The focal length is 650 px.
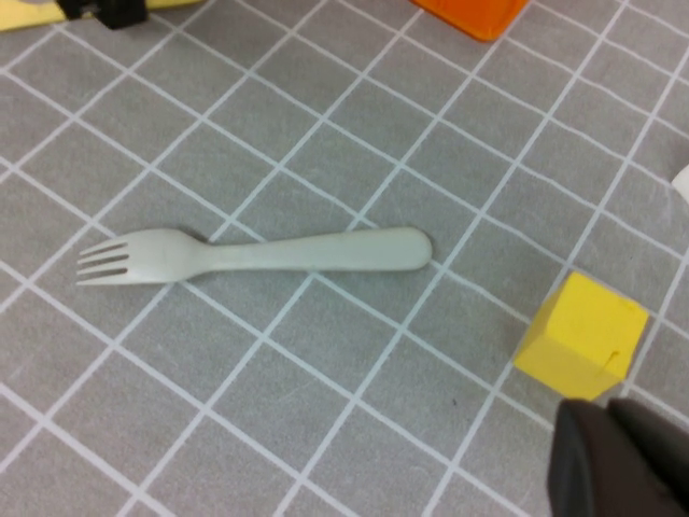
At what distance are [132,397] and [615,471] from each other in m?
0.211

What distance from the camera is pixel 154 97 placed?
32.9 cm

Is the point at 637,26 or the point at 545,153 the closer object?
the point at 545,153

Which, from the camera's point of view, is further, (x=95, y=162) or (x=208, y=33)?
(x=208, y=33)

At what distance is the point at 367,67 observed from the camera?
1.167ft

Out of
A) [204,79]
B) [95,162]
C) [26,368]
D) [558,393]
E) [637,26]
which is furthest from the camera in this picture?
[637,26]

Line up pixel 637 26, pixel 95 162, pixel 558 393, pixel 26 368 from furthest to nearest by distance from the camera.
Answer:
pixel 637 26 → pixel 95 162 → pixel 558 393 → pixel 26 368

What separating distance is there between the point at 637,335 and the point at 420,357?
87mm

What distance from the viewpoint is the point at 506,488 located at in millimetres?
265

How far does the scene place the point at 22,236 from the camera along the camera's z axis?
28.7 cm

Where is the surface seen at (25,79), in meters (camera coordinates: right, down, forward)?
(-0.157, -0.096, 0.324)

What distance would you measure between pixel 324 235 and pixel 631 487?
223mm

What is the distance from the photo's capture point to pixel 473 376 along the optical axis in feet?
0.930

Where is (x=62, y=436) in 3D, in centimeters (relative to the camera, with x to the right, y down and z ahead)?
(-10.7, 6.3, 25.2)

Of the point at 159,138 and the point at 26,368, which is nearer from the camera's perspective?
the point at 26,368

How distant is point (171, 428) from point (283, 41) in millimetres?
214

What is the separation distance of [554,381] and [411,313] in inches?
2.64

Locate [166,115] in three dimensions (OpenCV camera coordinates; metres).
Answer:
(-0.088, -0.078, 0.325)

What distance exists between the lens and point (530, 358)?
0.276m

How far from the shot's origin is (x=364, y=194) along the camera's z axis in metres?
0.318

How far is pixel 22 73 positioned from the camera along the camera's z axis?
325mm

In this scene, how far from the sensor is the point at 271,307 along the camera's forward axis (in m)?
0.286

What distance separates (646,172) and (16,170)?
31.2cm
